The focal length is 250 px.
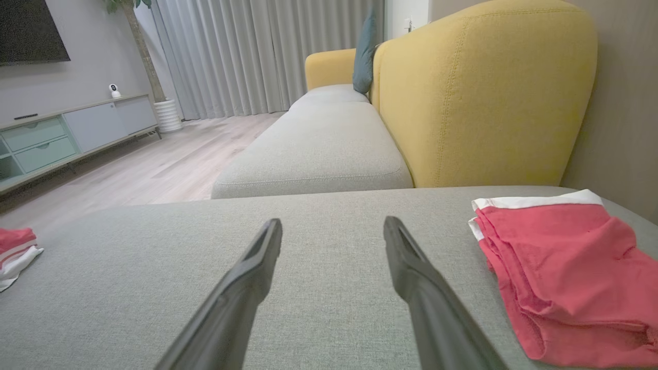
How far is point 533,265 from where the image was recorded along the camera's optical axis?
0.717 ft

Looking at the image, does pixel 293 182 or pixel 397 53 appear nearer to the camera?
pixel 293 182

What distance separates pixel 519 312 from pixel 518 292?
1.8 cm

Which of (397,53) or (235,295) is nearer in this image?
(235,295)

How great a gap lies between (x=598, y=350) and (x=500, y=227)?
121 millimetres

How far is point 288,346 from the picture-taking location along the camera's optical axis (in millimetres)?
223

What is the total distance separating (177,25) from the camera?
10.733ft

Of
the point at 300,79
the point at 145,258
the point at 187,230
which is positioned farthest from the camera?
the point at 300,79

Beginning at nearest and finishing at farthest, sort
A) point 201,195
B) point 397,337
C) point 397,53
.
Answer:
1. point 397,337
2. point 397,53
3. point 201,195

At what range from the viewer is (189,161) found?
6.630 feet

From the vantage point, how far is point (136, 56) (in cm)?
297.4

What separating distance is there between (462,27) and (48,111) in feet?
10.374

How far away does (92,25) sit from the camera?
2.411 m

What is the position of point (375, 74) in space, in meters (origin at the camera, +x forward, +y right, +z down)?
(1.611, 0.292, -0.842)

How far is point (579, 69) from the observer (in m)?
0.442

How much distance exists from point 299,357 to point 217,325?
0.599 feet

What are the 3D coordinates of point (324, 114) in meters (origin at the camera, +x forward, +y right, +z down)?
(1.216, -0.025, -0.441)

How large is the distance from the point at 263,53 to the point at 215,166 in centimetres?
234.7

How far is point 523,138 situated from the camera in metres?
0.506

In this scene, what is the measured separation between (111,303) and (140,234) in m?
0.159

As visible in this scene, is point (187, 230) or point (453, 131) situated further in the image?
point (453, 131)

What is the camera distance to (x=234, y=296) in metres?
0.070

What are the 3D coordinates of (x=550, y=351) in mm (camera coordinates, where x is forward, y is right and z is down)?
(186, 171, 112)
